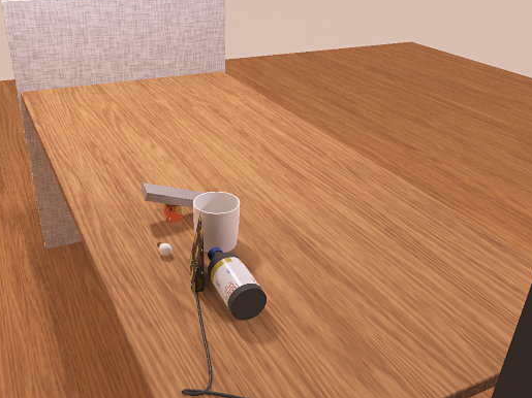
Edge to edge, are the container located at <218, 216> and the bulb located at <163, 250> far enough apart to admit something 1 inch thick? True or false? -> True
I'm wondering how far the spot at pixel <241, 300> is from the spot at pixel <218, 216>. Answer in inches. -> 9 inches
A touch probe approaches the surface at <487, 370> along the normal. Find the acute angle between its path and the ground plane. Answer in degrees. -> 90°
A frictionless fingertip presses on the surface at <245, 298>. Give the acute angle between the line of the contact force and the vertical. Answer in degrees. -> 90°
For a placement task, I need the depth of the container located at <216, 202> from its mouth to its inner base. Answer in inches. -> 4 inches
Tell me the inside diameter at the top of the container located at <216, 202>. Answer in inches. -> 4 inches
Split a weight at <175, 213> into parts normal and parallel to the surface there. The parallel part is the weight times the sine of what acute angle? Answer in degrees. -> 90°
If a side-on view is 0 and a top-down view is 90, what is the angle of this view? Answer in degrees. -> 28°
